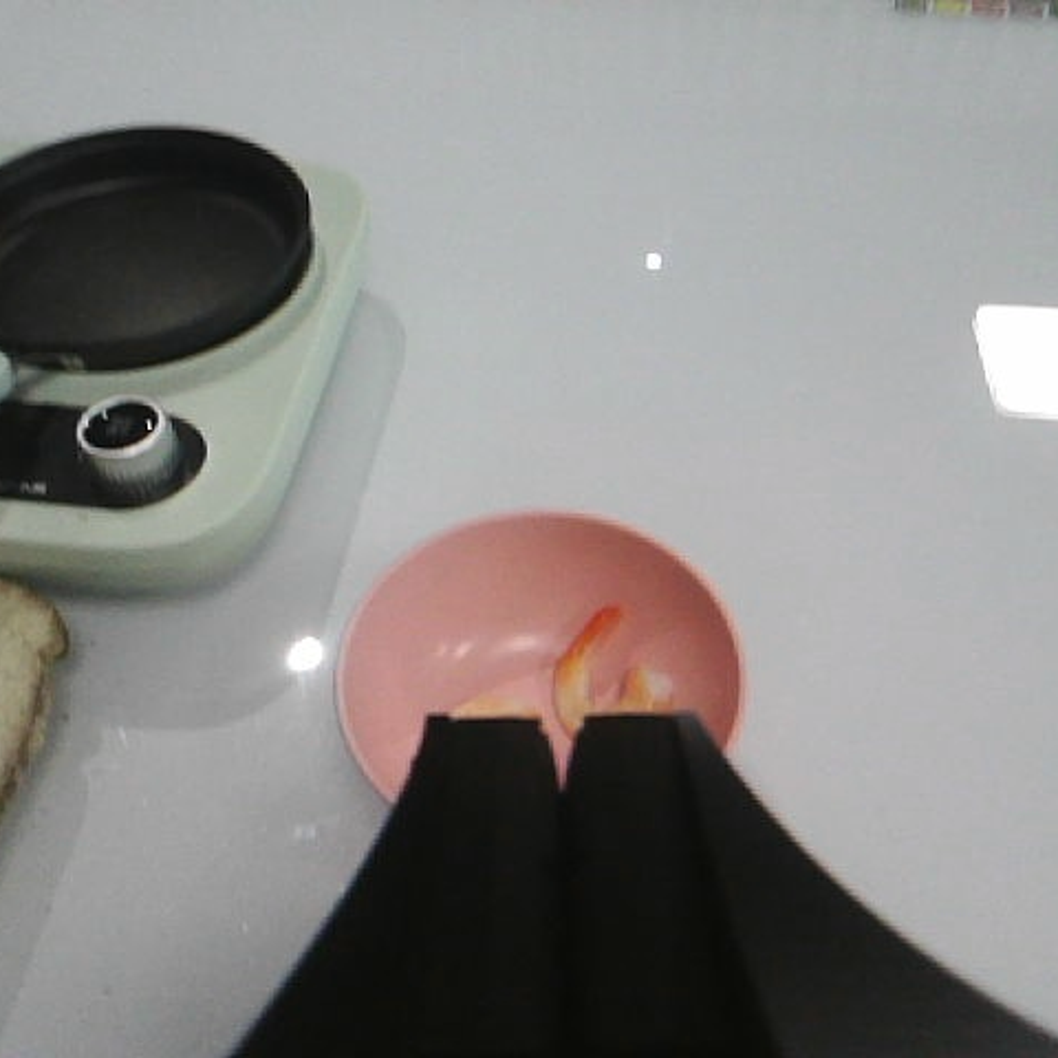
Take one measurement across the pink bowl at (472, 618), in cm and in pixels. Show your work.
True size ≈ 12.8 cm
Opposite edges: (338, 674), (725, 613)
Size in pixels = √((725 − 338)² + (674 − 613)²) = 392 px
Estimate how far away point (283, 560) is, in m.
0.44
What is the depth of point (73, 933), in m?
0.35
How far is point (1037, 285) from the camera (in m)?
0.56
